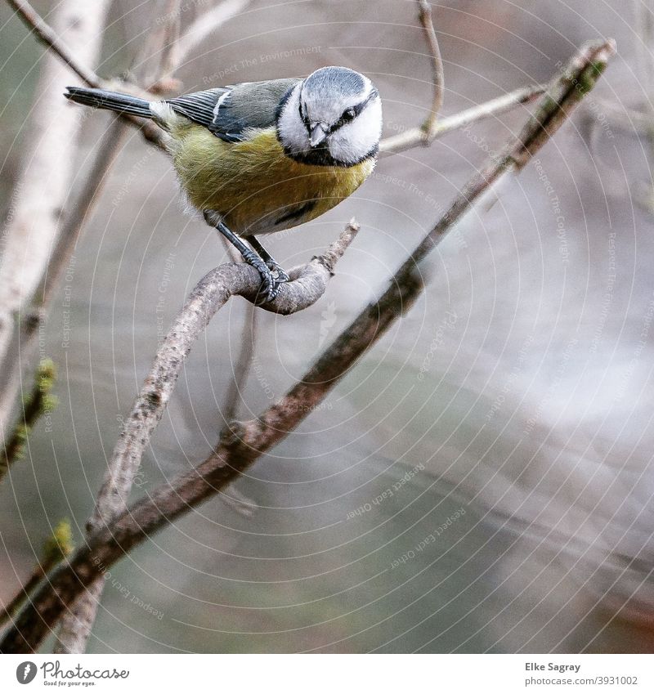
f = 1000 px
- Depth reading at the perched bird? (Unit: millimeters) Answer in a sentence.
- The camera is 305 mm from the perched bird.
